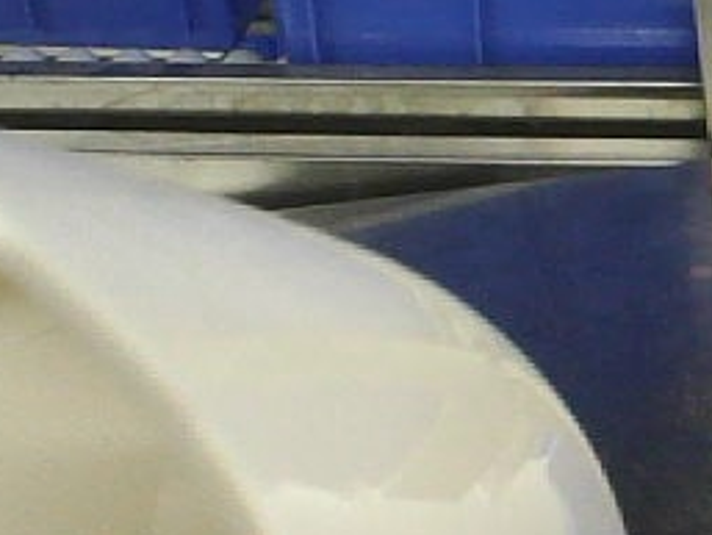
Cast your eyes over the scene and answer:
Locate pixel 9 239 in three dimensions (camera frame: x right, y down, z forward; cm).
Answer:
(-1.9, -0.2, 8.2)

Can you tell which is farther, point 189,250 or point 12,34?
point 12,34

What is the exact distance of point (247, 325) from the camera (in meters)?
0.093

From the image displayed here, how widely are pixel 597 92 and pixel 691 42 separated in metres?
0.062

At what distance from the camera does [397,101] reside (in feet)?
2.553

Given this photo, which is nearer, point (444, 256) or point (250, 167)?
point (444, 256)

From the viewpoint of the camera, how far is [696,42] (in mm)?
750

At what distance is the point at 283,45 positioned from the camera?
2.655 ft

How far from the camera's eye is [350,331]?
0.105 meters

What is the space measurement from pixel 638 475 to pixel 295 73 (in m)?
0.364

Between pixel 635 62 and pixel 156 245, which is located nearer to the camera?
pixel 156 245

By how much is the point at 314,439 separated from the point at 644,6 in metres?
0.698

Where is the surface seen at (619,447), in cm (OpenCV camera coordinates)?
(10.3, 7.2, 53.2)

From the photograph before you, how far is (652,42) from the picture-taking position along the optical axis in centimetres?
75.9

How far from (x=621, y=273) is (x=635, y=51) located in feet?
0.588

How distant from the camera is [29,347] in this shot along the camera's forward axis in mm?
155

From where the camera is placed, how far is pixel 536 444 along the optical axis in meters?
0.115
